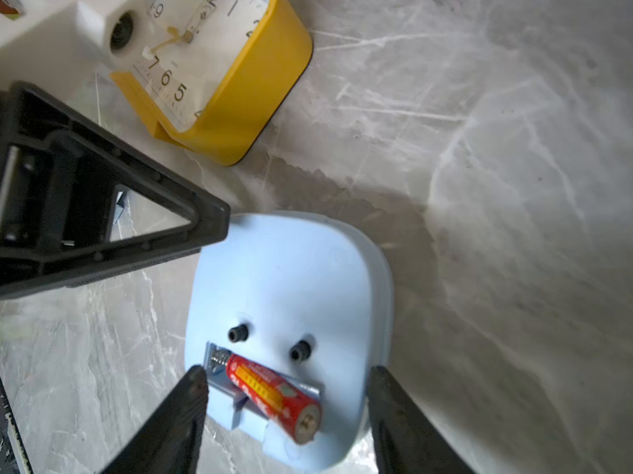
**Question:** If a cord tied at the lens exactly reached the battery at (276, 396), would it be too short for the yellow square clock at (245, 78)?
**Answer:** Yes.

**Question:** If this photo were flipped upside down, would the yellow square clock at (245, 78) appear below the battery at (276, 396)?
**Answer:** Yes.

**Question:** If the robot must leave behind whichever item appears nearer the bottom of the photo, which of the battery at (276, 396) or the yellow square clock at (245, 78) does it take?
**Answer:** The yellow square clock.

